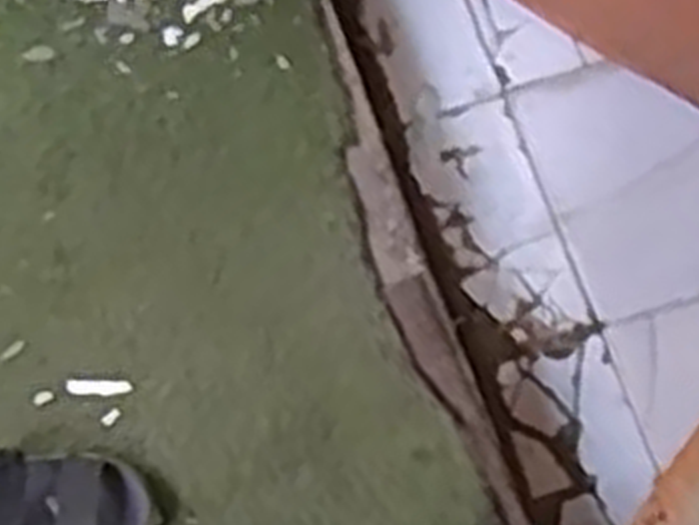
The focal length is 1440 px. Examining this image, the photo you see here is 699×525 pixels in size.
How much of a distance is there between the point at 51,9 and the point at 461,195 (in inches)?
19.69

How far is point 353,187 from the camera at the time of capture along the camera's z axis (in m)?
1.52

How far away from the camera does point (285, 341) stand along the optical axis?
145.1 centimetres

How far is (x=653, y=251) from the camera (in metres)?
1.59

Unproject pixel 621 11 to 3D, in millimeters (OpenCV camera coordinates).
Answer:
(298, -275, 1583)

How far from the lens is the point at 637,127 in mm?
1634

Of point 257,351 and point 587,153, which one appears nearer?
point 257,351

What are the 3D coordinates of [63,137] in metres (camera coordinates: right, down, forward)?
(-0.309, -0.135, 1.559)

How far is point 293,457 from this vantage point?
1404mm

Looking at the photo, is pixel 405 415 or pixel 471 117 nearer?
pixel 405 415

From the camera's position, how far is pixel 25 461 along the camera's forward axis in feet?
4.52

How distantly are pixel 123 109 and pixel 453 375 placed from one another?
0.46 metres

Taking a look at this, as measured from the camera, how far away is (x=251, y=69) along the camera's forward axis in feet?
5.12

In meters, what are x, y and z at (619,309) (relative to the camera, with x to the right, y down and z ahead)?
(0.293, 0.051, 1.566)

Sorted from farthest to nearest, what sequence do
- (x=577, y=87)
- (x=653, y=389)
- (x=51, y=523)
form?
(x=577, y=87), (x=653, y=389), (x=51, y=523)

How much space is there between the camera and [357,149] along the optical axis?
154.0 cm

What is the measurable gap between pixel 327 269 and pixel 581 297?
11.32 inches

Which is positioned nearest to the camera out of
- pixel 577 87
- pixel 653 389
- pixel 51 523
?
pixel 51 523

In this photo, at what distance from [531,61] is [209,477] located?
618 mm

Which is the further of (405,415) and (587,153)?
(587,153)

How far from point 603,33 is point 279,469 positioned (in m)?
0.62

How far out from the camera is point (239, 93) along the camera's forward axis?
1556 millimetres

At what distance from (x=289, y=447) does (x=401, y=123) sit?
0.43 meters
